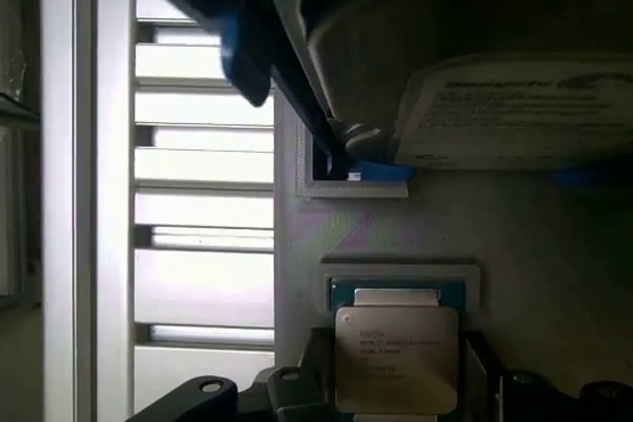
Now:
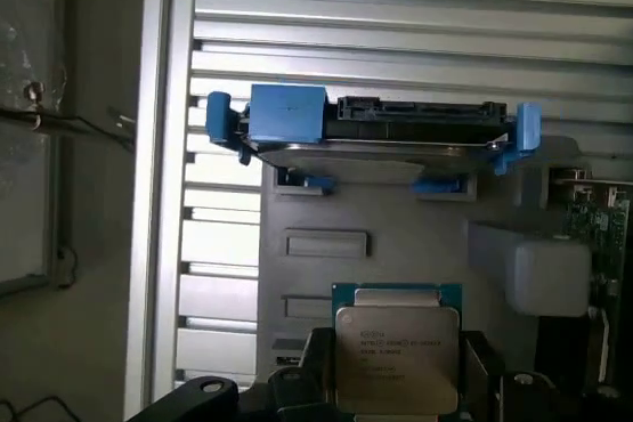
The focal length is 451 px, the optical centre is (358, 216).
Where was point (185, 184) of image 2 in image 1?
[135, 183]
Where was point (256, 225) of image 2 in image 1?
[266, 253]
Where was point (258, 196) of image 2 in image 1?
[267, 202]
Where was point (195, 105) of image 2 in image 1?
[148, 42]
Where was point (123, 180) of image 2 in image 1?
hidden
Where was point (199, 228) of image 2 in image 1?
[164, 263]
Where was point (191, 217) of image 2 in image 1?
[149, 243]
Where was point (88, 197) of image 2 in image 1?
hidden
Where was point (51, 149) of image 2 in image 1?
[13, 148]
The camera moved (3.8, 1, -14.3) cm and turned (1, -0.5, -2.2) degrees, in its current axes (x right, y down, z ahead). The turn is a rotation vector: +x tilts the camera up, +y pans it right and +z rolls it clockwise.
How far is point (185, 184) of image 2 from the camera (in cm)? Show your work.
Same point in image 1: (135, 183)
Lens distortion: small
Without the rotation = (135, 183) rotated by (-1, 0.5, 2.2) degrees = (141, 183)
Parallax in x = 141 - 185 = -44 px
Pixels from centre = 141 - 358 = -217 px
Depth = (focal length · move right - pixels from centre · move ahead) / parallax = (451 · 3.8 - (-217) · (-14.3)) / (-44) = (1713.8 - 3103.1) / (-44) = -1389.3 / (-44) = 31.6 cm
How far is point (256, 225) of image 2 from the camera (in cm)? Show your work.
Same point in image 1: (266, 253)
Lens distortion: small
Without the rotation = (266, 253) rotated by (-1, 0.5, 2.2) degrees = (268, 257)
Parallax in y = 257 - 225 = 32 px
Pixels from centre = 257 - 216 = 41 px
Depth = (focal length · move down - pixels from centre · move ahead) / parallax = (451 · 1 - 41 · (-14.3)) / 32 = (451 - (-586.3)) / 32 = 1037.3 / 32 = 32.4 cm
